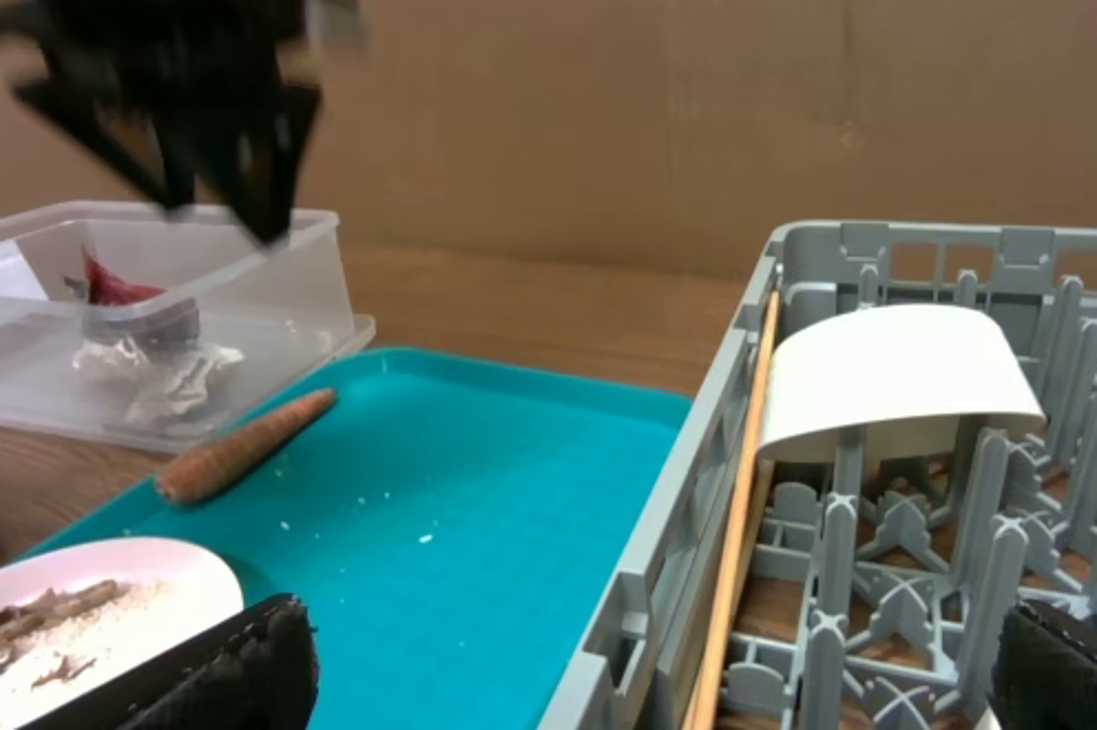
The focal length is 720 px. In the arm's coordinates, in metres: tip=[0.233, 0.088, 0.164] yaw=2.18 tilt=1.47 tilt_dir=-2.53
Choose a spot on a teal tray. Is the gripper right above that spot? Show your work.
Teal tray: pixel (434, 516)
Going straight down, the gripper lands: below the picture
Gap right in the picture ≈ -0.129 m
Gap up in the picture ≈ 0.229 m
Picture right, in the arm's axes = (cos(yaw), sin(yaw)) = (cos(2.18), sin(2.18)) = (-0.572, 0.820)
Picture up, in the arm's axes = (-sin(yaw), cos(yaw)) = (-0.820, -0.572)
Move = gap right × picture right + gap up × picture up = -0.129 × (-0.572, 0.820) + 0.229 × (-0.820, -0.572) = (-0.114, -0.237) m
Goal = tip + move = (0.233, 0.088) + (-0.114, -0.237) = (0.119, -0.149) m
Length of the move = √((-0.114)² + (-0.237)²) = 0.263 m
Lined up (within 0.02 m)? 0.263 ≥ 0.02, so no
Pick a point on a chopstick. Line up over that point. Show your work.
Chopstick: pixel (726, 593)
Going straight down, the gripper lands: below the picture
Gap right in the picture ≈ 0.020 m
Gap up in the picture ≈ 0.129 m
Picture right, in the arm's axes = (cos(yaw), sin(yaw)) = (cos(2.18), sin(2.18)) = (-0.572, 0.820)
Picture up, in the arm's axes = (-sin(yaw), cos(yaw)) = (-0.820, -0.572)
Move = gap right × picture right + gap up × picture up = 0.020 × (-0.572, 0.820) + 0.129 × (-0.820, -0.572) = (-0.117, -0.057) m
Goal = tip + move = (0.233, 0.088) + (-0.117, -0.057) = (0.116, 0.031) m
Length of the move = √((-0.117)² + (-0.057)²) = 0.130 m
Lined up to begin with (within 0.02 m)? 0.130 ≥ 0.02, so no
